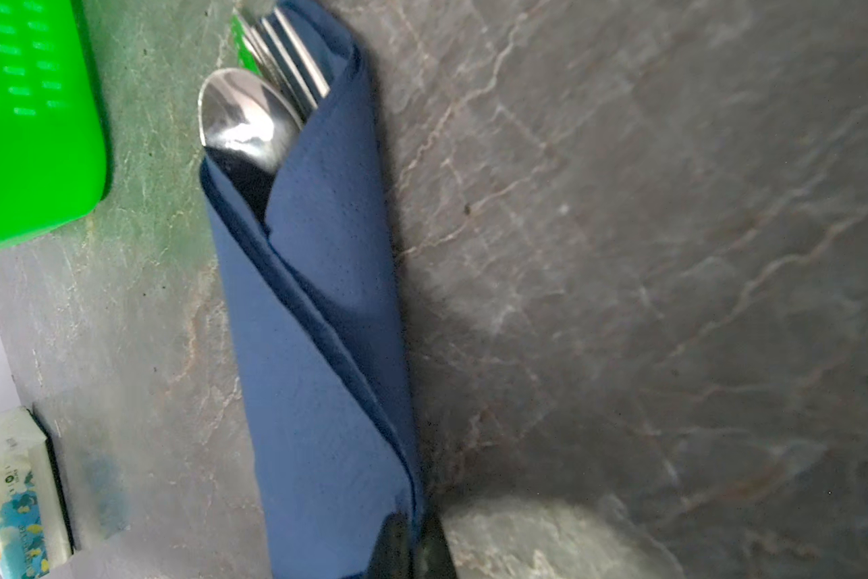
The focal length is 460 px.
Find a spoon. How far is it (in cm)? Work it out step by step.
Location: (250, 123)
Edges: (231, 154), (263, 79)
Apparent size = √((263 - 231)² + (154 - 79)²) = 82 px
Actual size ≈ 2.0 cm
Distance = focal length · actual size / apparent size = 460 · 2.0 / 82 = 11.2 cm
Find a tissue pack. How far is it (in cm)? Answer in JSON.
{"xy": [3, 444], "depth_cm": 43.1}
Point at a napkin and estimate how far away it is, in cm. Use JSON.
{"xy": [309, 284], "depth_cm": 10.8}
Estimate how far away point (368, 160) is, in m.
0.10
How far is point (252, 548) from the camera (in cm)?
20.3
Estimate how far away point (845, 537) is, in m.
0.07
